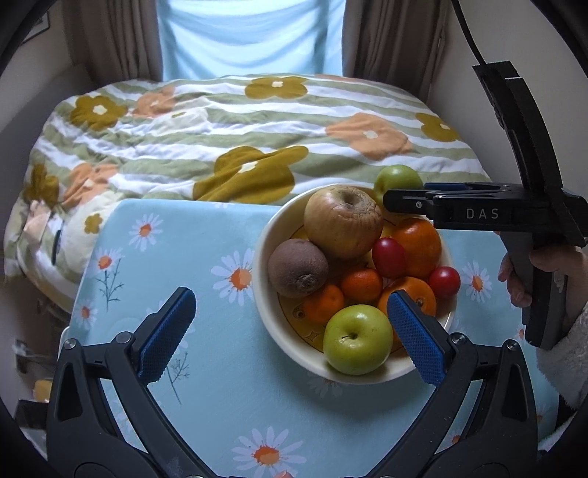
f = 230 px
Prompt: depth from camera for the white bowl @ (286, 221)
A rough figure will do.
Response: 23 cm

Prompt: Measure the width of the kiwi @ (297, 266) from the image. A rough figure will do.
Response: 5 cm

Prompt: Now find how far the kiwi @ (297, 266) is from the green apple @ (358, 339). A rough figure will do.
Response: 7 cm

